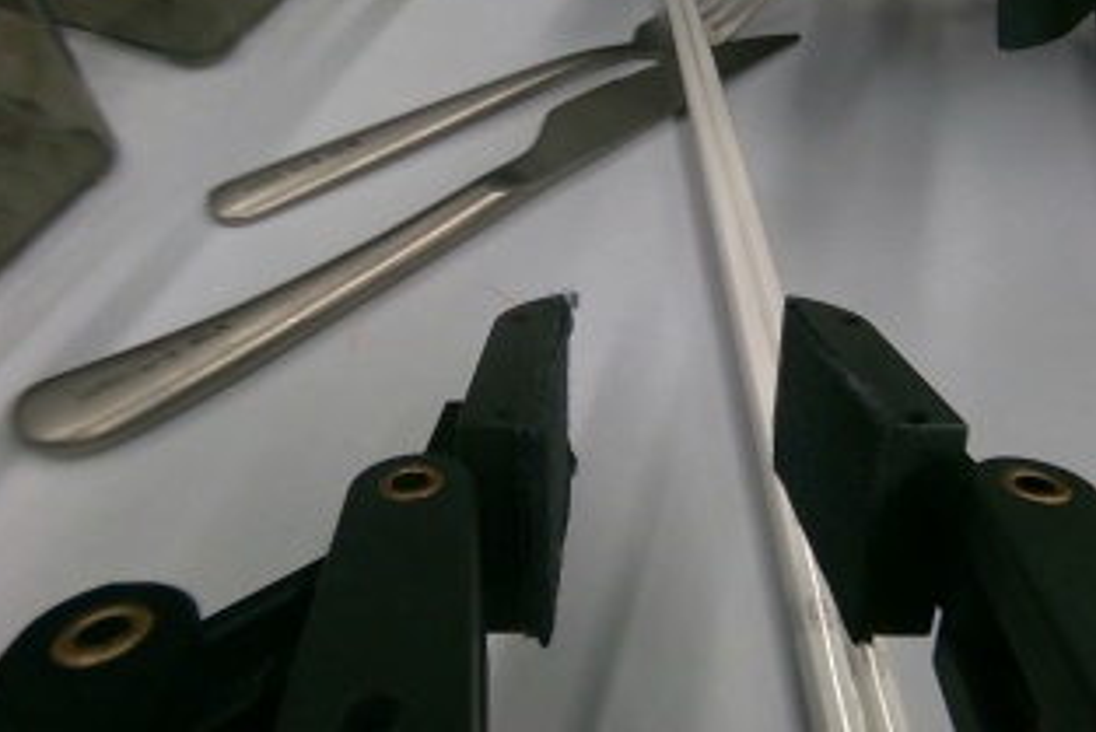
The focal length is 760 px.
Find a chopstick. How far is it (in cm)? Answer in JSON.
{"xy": [842, 670], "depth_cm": 13.5}
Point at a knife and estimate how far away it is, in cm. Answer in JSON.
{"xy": [110, 397], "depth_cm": 14.2}
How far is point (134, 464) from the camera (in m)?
0.14
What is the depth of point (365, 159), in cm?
19.2
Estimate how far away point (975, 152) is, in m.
0.23
